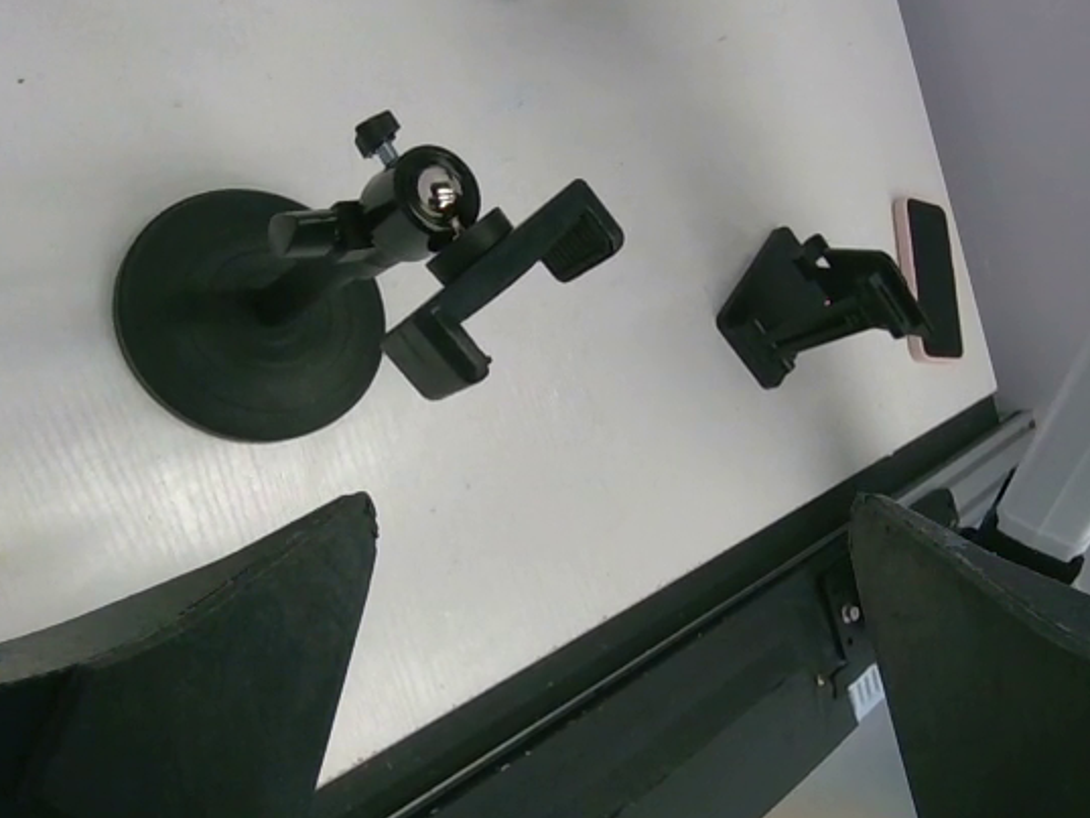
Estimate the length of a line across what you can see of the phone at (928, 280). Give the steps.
Actual size ≈ 14.5 cm
Edges: (920, 201), (937, 359)
Size in the image = √((937 - 920)² + (359 - 201)²) = 159 px
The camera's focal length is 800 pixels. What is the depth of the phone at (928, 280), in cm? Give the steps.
Depth = focal length · actual size / size in the image = 800 · 14.5 / 159 = 73.0 cm
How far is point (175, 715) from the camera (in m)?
0.083
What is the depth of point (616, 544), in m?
0.468
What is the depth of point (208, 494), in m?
0.333
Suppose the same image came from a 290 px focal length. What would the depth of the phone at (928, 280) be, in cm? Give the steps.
Depth = focal length · actual size / size in the image = 290 · 14.5 / 159 = 26.4 cm
